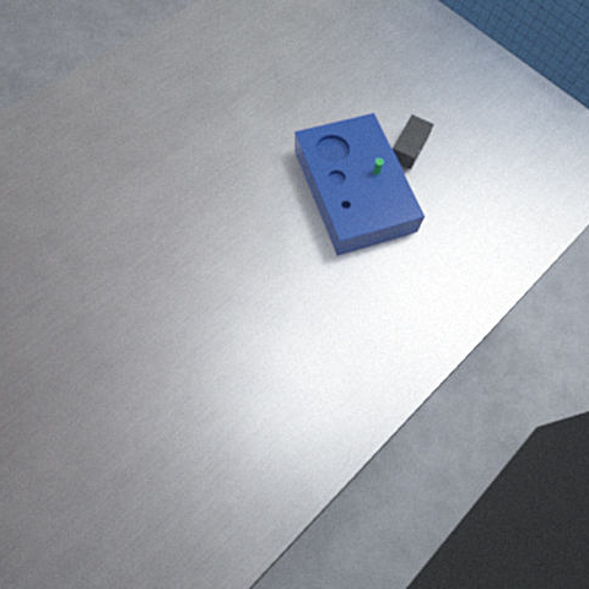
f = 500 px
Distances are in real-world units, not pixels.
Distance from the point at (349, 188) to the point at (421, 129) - 13 cm
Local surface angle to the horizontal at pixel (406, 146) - 1 degree
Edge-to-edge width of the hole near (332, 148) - 4 cm
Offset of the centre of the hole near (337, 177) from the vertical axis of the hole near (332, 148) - 4 cm
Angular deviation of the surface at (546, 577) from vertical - 0 degrees
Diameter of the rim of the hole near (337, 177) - 2 cm
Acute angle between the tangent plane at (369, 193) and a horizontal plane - 0 degrees
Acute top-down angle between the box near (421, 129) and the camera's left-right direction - 62 degrees
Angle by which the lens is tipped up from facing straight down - 23 degrees
